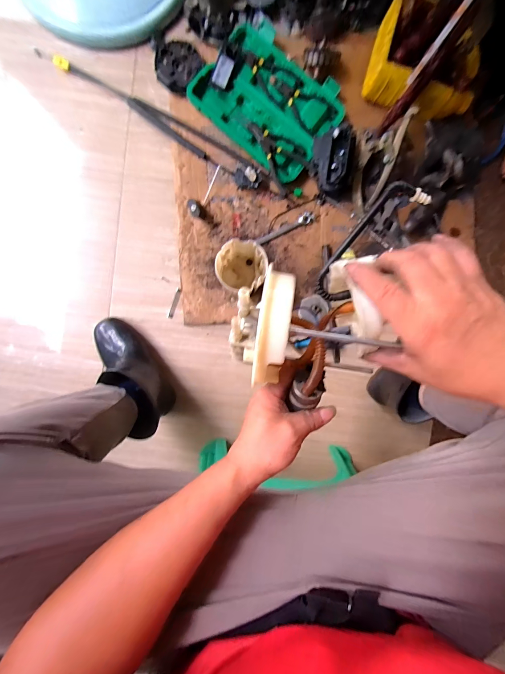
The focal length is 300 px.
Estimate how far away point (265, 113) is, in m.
0.632
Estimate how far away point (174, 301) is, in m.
0.691
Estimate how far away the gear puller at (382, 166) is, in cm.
63.3
